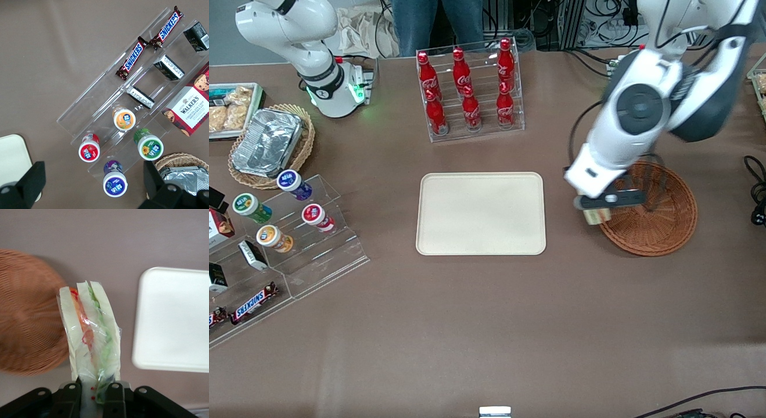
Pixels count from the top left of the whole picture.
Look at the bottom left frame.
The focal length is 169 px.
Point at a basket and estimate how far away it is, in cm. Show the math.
Position in the image: (15, 309)
Edges: (23, 253), (23, 375)
Apparent size = 375 − 253 = 122 px
True size ≈ 28.8 cm
Distance = focal length × true size ÷ apparent size = 169 × 28.8 ÷ 122 = 39.9 cm
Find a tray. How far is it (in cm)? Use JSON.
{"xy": [197, 318], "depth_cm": 42.2}
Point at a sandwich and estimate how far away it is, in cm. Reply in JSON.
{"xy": [90, 331], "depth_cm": 13.5}
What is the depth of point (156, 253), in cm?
38.2
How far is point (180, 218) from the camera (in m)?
0.36
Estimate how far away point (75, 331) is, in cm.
13.5
